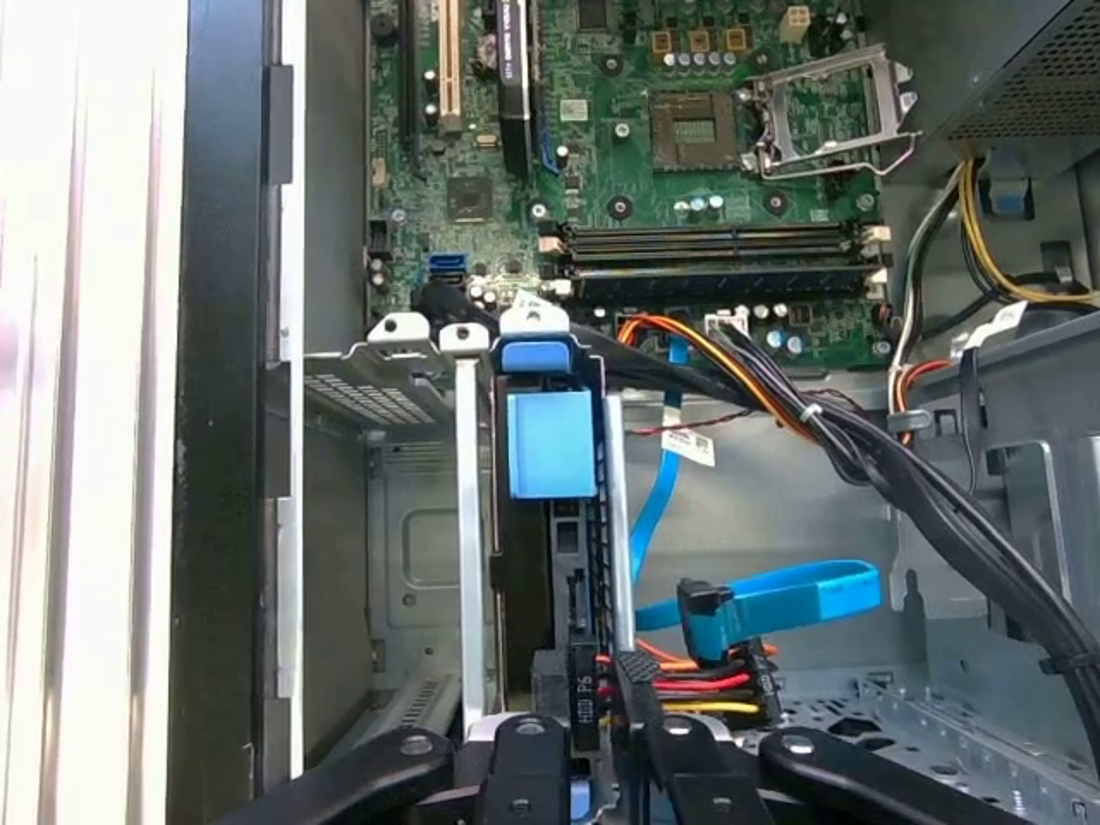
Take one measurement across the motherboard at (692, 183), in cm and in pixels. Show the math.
Real size: about 24.1 cm
Edges: (370, 183), (877, 183)
Size in the image = 877 - 370 = 507 px
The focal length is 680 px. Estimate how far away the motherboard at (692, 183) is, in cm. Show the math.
Depth = focal length * real size / size in the image = 680 * 24.1 / 507 = 32.3 cm
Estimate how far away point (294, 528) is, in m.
0.156
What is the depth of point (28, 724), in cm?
30.8
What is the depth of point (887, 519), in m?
0.322
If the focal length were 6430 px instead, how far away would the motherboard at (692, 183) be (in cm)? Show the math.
Depth = focal length * real size / size in the image = 6430 * 24.1 / 507 = 305.6 cm
